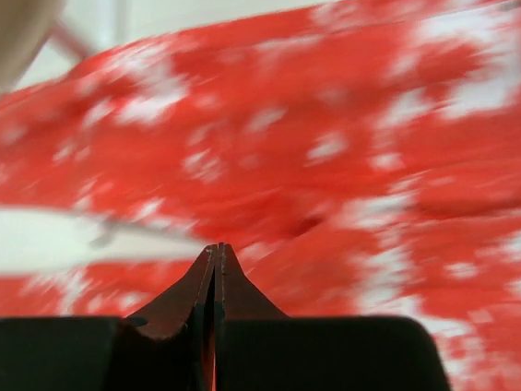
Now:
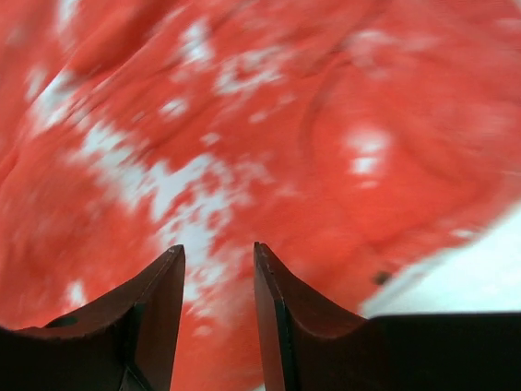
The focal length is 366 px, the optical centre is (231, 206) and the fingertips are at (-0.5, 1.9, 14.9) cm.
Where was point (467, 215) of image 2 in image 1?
out of view
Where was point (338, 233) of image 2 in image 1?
out of view
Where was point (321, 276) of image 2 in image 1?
out of view
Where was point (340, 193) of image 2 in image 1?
out of view
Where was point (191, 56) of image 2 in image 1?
[506, 248]
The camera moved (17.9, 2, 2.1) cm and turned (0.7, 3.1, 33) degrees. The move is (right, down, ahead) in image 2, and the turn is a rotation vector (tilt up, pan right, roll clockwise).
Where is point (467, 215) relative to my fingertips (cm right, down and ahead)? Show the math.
Same point in image 1: out of view, so can't triangulate
Depth: about 17.6 cm
Right of the camera: about 11.5 cm
Down from the camera: about 0.5 cm
Offset = (right, down, depth) - fingertips = (11.5, 0.5, 17.6) - (-0.5, 1.9, 14.9) = (12.0, -1.4, 2.7) cm
Between the fingers? no
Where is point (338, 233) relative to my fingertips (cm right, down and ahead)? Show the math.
Same point in image 1: out of view, so can't triangulate
Depth: about 19.0 cm
Right of the camera = (x - centre x) * depth / focal length = (338 - 231) * 19.0 / 366 = 5.6 cm
Down from the camera = (y - centre y) * depth / focal length = (233 - 206) * 19.0 / 366 = 1.4 cm
Offset = (right, down, depth) - fingertips = (5.6, 1.4, 19.0) - (-0.5, 1.9, 14.9) = (6.1, -0.5, 4.1) cm
Between the fingers? no
